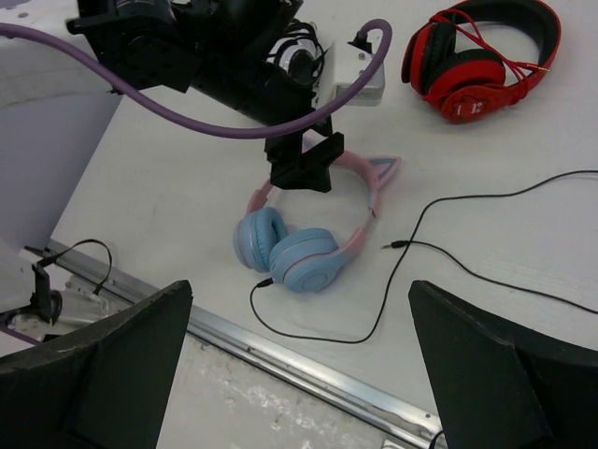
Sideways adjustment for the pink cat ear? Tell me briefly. My estimate is 10.8 centimeters right.
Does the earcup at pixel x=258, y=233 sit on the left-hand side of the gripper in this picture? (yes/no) Yes
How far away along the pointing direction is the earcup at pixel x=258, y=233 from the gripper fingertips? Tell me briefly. Around 21.7 centimeters forward.
